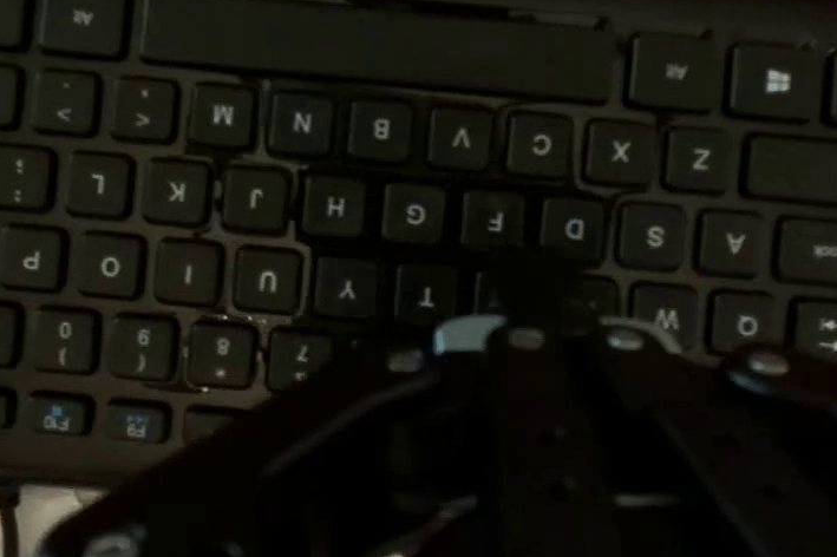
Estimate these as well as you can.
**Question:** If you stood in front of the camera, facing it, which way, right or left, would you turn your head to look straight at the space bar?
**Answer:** right

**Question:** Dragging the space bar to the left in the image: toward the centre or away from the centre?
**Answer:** away from the centre

